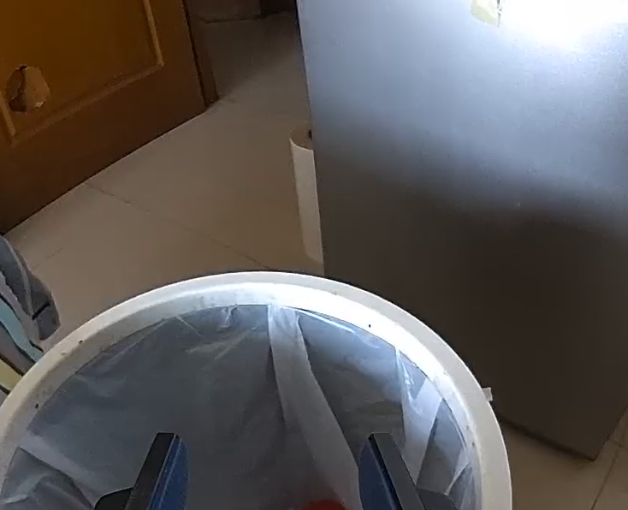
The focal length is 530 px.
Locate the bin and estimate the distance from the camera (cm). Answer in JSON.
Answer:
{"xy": [34, 420], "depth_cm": 23.5}

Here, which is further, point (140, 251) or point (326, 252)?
point (140, 251)

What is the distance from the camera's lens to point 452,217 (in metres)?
0.57

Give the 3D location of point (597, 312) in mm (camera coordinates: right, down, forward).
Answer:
(301, 52, 497)

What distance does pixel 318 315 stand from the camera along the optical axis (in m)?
0.28

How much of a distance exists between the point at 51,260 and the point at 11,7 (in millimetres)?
649

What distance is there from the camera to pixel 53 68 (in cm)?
119.3

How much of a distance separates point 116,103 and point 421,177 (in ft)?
3.64

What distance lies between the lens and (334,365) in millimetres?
288

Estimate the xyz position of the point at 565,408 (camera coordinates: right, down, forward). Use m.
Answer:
(0.325, 0.185, 0.598)

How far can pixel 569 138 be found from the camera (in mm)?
422

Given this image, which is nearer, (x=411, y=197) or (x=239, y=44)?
(x=411, y=197)

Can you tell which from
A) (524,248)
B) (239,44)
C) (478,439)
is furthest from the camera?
(239,44)

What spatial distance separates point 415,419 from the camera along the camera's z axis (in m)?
0.25

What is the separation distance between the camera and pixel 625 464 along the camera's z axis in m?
0.62

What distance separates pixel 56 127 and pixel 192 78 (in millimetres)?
481

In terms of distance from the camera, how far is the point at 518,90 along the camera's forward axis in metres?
0.43

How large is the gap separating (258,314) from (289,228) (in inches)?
32.77
